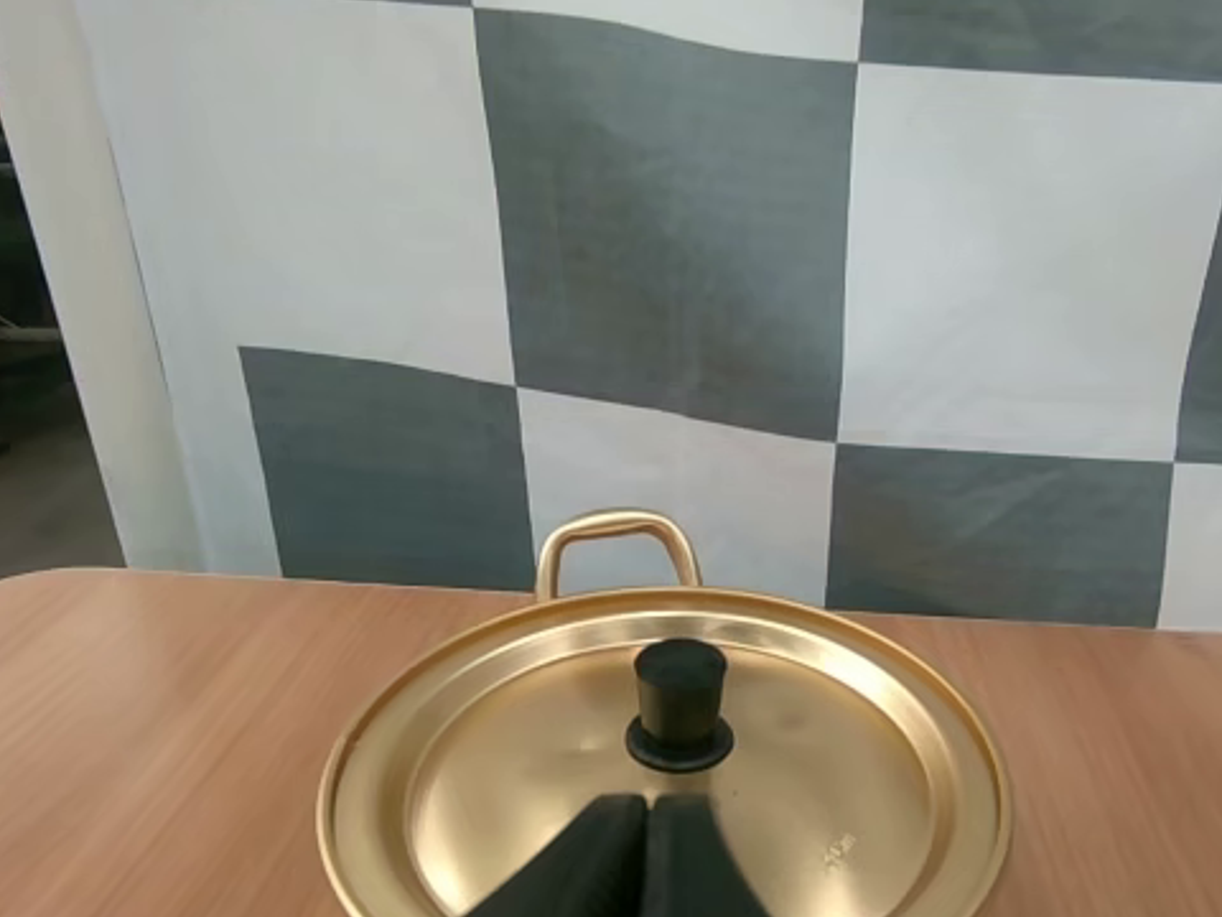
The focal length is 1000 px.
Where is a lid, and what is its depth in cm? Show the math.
Position in the image: (849, 770)
Edge pixels: (357, 721), (1001, 774)
Size in pixels = sqrt((1001 - 357)^2 + (774 - 721)^2) = 646 px
Actual size: about 16.9 cm
Distance from the camera = focal length * actual size / size in pixels = 1000 * 16.9 / 646 = 26.2 cm
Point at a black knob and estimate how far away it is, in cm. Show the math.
Position in the image: (678, 737)
Edge pixels: (679, 640), (679, 770)
Size in pixels = 770 - 640 = 130 px
Actual size: about 3.2 cm
Distance from the camera = focal length * actual size / size in pixels = 1000 * 3.2 / 130 = 24.6 cm
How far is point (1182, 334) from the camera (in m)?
0.436
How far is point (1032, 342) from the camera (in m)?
0.437
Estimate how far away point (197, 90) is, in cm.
44.3
